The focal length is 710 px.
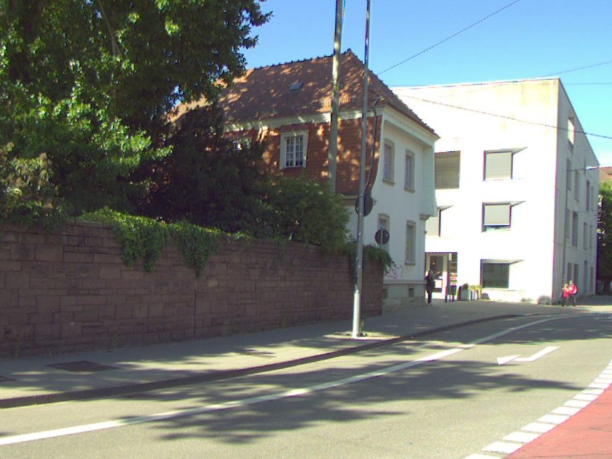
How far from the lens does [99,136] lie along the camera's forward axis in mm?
16161

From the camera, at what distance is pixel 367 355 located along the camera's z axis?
1512cm

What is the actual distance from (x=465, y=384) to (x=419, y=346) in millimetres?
6001

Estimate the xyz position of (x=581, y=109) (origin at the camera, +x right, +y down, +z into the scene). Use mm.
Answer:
(19031, -8099, 56807)

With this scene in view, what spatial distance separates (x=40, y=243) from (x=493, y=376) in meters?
7.90

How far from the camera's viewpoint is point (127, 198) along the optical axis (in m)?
16.8

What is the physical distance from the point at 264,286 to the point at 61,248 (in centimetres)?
762

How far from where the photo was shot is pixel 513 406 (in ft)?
31.3

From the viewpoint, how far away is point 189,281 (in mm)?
15509

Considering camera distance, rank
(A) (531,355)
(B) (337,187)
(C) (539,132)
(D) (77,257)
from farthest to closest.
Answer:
(C) (539,132), (B) (337,187), (A) (531,355), (D) (77,257)

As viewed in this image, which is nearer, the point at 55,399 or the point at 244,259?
the point at 55,399

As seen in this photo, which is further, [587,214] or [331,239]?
[587,214]

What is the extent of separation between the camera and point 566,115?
50.1 metres

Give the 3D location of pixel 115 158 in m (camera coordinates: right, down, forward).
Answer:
(-4.09, -1.52, 14.94)

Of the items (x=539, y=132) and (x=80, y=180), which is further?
(x=539, y=132)

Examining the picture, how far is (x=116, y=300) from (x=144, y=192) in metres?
4.24

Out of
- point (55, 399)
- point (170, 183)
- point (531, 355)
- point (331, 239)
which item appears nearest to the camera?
point (55, 399)

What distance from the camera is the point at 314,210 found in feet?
72.1

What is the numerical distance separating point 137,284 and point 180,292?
150 cm

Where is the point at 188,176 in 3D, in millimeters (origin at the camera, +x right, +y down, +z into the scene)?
(-3206, -1403, 19208)

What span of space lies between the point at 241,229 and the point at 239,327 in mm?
2391

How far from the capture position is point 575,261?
57.2 metres

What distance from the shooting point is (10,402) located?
8.15 metres
